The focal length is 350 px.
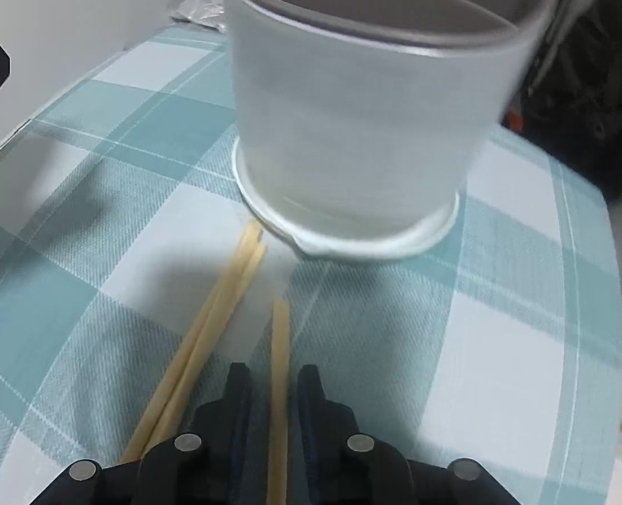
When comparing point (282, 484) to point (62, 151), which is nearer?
point (282, 484)

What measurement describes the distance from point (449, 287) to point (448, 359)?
3.7 centimetres

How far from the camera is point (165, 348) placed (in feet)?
0.413

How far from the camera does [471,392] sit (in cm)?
13.3

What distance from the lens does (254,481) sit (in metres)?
0.103

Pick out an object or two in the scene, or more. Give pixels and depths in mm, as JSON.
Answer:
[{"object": "checked tablecloth", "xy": [40, 288], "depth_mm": 128}, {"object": "white utensil holder", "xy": [368, 119], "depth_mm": 104}]

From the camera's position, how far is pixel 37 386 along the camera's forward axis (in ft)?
0.344

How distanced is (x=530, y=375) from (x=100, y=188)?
0.247 metres

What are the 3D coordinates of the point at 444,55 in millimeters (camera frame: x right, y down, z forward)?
(37, -54, 79)

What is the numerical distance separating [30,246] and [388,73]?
0.181 meters

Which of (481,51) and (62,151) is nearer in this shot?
(481,51)

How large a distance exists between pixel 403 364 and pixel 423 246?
0.058m

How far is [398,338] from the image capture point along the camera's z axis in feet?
0.469

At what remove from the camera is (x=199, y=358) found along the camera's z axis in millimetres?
123

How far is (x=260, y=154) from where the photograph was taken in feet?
0.460

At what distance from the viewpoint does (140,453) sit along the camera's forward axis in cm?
9.9

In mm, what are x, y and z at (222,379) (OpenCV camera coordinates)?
(-33, 48, 122)

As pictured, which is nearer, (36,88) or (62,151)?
(62,151)
